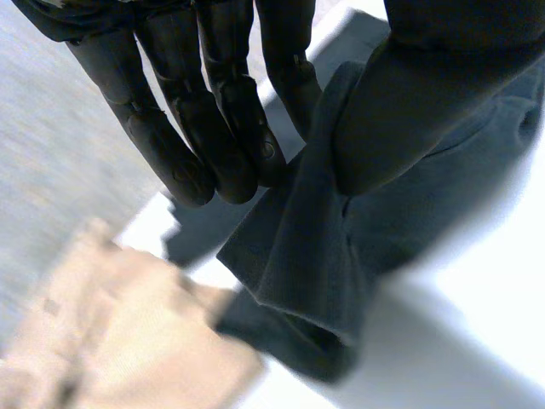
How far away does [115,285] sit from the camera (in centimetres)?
37.9

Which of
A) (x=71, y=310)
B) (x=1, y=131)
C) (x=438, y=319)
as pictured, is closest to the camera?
(x=438, y=319)

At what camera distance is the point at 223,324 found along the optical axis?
0.884 feet

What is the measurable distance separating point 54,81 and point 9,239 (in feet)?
0.900

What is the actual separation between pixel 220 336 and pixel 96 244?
0.296m

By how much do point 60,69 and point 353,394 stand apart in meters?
0.608

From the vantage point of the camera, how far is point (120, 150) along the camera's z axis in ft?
1.990

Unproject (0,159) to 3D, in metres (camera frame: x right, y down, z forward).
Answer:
(-0.431, -0.075, 0.523)

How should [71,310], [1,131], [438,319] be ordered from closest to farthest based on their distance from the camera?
[438,319] < [71,310] < [1,131]

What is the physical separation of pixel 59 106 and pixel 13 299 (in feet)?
1.136

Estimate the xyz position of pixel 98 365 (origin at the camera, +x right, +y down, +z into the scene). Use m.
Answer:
(-0.160, 0.144, 0.302)

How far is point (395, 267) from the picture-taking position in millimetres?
248

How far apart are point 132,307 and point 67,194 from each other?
0.359 m

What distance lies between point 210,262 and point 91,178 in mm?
347

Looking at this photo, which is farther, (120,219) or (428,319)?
(120,219)

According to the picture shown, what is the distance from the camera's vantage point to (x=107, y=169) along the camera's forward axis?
23.77 inches

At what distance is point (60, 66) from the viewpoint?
52.7cm

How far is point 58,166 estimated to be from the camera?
1.853 ft

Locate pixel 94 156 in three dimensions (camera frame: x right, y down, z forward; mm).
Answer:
(-316, -90, 588)

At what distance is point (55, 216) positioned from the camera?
1.910ft

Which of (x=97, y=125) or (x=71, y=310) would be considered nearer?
(x=71, y=310)

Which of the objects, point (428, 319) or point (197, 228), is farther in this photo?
point (197, 228)

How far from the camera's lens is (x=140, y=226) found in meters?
0.585
